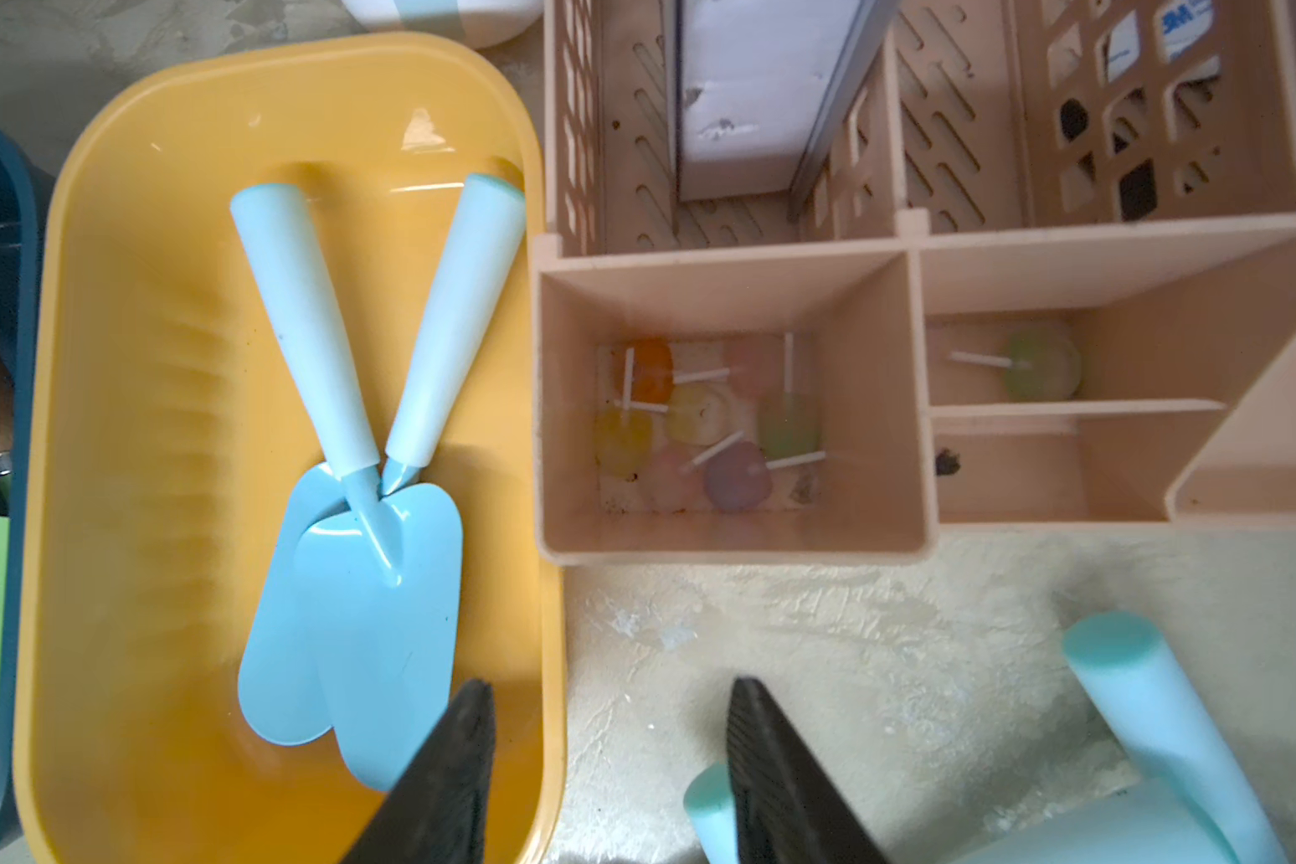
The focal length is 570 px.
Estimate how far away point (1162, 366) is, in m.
0.152
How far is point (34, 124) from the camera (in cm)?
27.1
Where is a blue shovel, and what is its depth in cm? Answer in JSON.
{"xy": [353, 634], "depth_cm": 20.6}
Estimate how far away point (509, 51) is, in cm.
24.2
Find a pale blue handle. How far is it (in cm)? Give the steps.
Location: (270, 208)
Edges: (277, 340), (342, 318)
Size in the image = √((342 - 277)² + (340 - 318)²) = 69 px
True size ≈ 2.4 cm
Distance = focal length × true size / size in the image = 570 × 2.4 / 69 = 19.8 cm
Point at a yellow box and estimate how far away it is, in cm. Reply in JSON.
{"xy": [169, 812], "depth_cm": 18.4}
